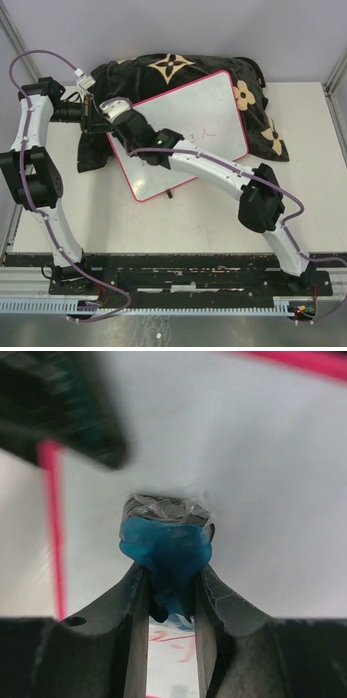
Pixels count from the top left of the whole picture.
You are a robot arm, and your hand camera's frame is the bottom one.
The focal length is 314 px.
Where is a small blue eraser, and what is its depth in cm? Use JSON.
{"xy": [166, 550], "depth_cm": 11.5}
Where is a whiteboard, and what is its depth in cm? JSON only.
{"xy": [303, 496], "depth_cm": 12.2}
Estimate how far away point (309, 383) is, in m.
0.091
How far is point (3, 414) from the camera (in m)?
0.095
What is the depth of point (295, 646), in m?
0.033
